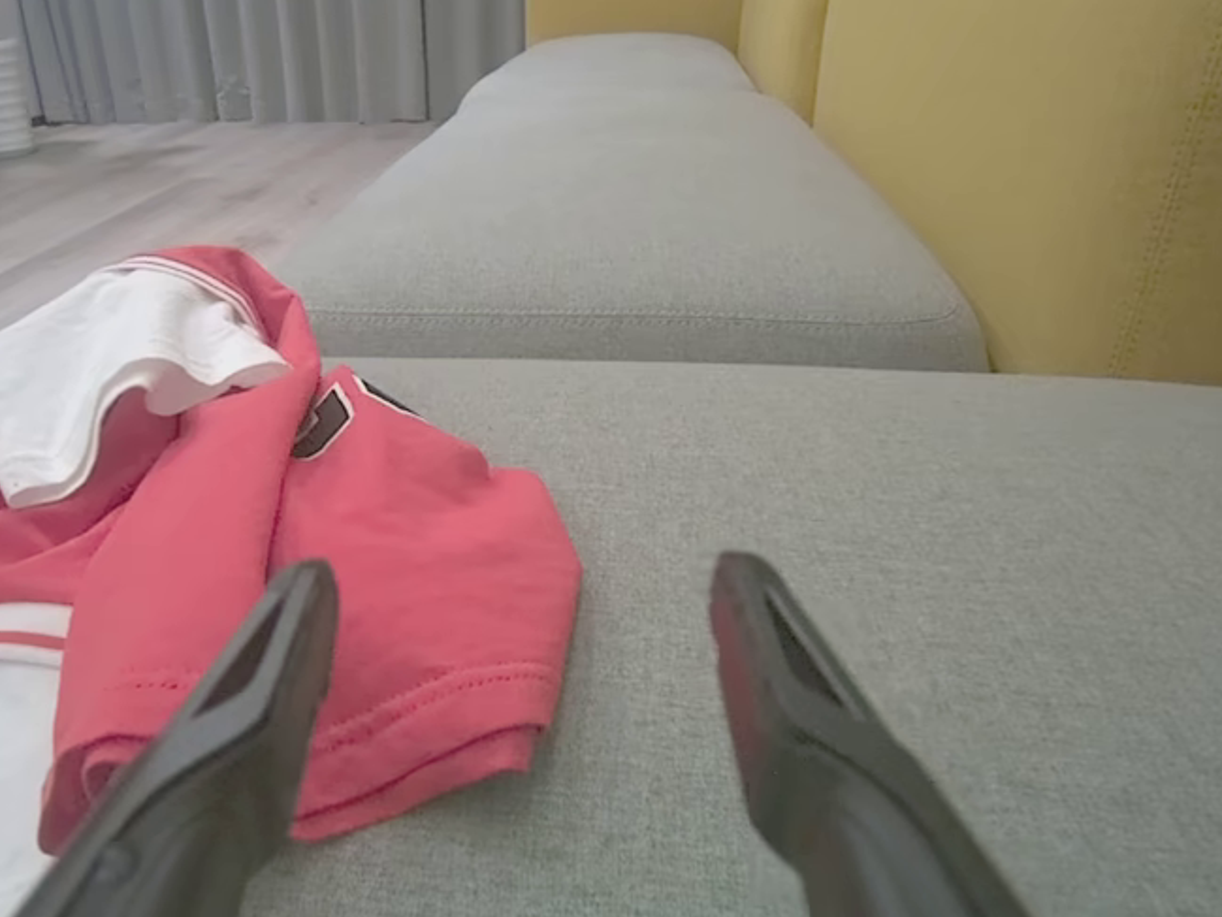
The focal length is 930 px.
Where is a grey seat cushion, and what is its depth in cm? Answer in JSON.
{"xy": [637, 226], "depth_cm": 73.4}
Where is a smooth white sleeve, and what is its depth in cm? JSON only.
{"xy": [136, 330], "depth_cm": 32.0}
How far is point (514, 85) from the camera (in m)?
1.654
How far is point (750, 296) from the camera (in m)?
0.655
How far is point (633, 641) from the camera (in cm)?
26.1
